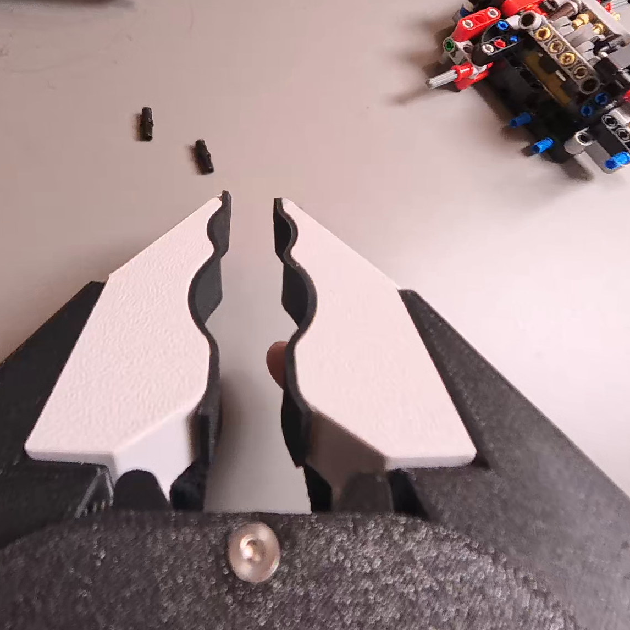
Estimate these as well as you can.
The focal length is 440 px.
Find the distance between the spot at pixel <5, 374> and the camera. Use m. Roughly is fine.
0.07 meters
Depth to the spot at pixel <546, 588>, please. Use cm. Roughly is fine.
6 centimeters
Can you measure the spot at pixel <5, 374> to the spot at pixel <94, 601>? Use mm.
41 millimeters
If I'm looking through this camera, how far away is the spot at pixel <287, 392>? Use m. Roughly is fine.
0.08 meters
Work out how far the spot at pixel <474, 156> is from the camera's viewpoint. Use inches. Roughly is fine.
8 inches
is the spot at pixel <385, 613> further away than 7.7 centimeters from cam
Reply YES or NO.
NO
